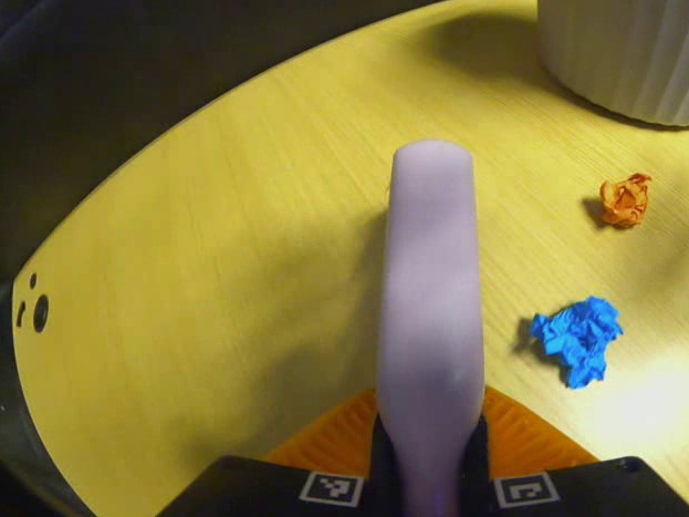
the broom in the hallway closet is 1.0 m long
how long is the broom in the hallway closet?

1.0 m

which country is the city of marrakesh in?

morocco

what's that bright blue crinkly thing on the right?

a crumpled scrap, probably paper

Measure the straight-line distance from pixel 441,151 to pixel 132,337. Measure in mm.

251 mm

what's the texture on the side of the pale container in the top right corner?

vertical ribs

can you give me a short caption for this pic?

gripper holding a pale handle over a table

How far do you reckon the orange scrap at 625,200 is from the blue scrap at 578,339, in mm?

93 mm

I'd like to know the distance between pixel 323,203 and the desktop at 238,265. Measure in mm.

72 mm

